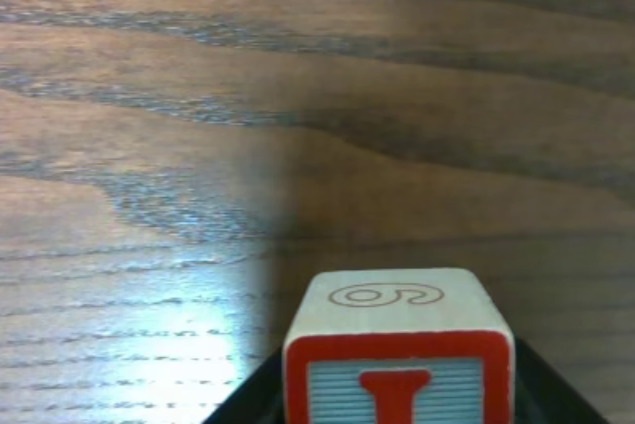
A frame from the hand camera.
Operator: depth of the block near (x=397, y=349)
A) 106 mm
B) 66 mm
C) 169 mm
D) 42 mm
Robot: B)
